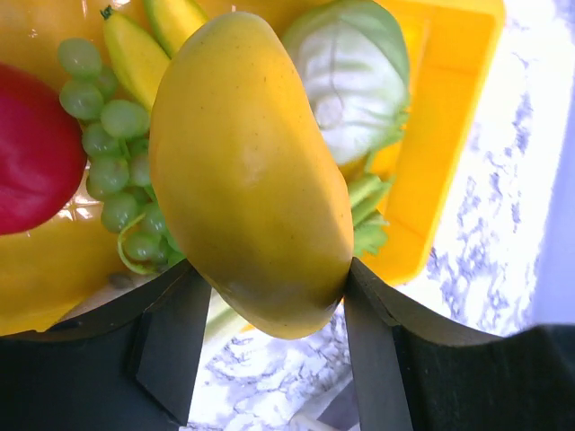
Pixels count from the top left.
[INFO] the point at (100,160) camera depth (cm): 17
[INFO] nearer to lens (the point at (421,327) / the point at (48,182)): point at (421,327)
[INFO] the point at (184,117) camera range (cm): 9
[INFO] the point at (139,159) z distance from camera (cm): 18
